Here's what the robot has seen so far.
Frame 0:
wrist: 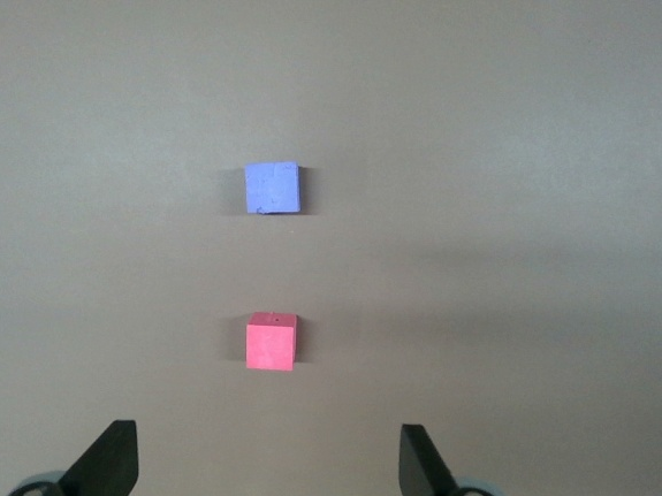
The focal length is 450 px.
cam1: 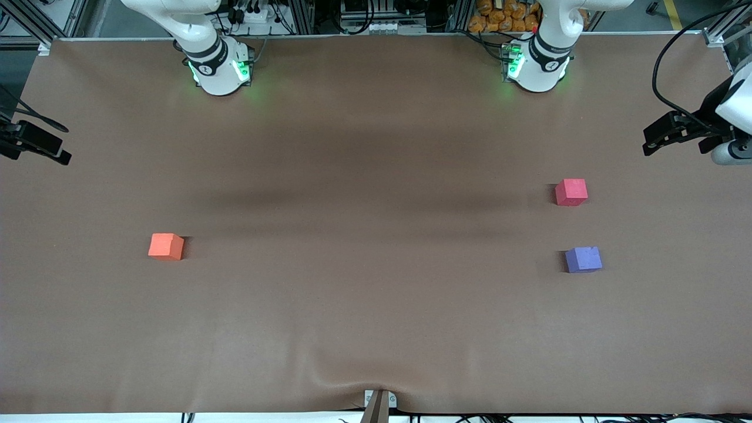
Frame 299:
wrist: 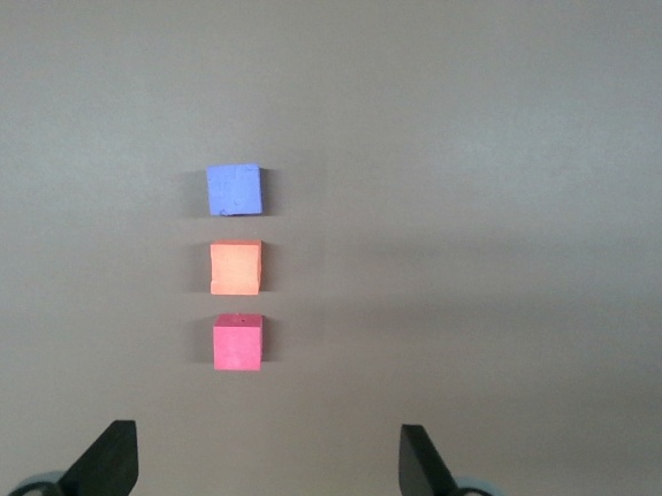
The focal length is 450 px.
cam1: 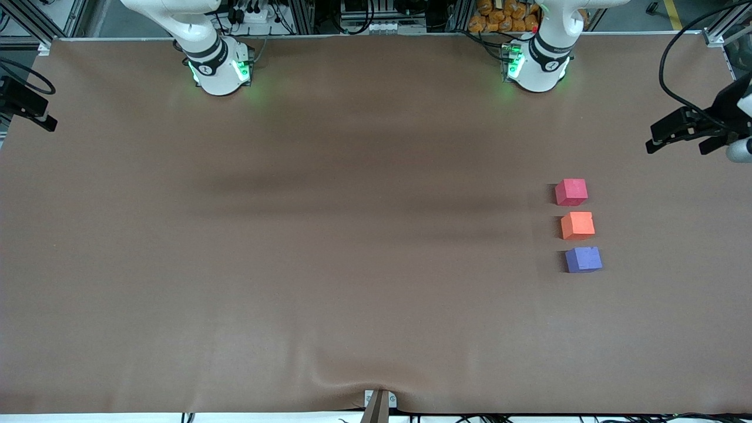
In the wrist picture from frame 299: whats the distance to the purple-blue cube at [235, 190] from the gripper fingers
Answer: about 41.4 centimeters
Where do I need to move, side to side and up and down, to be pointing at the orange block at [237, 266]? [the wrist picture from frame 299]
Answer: left 6.5 centimeters, up 4.6 centimeters
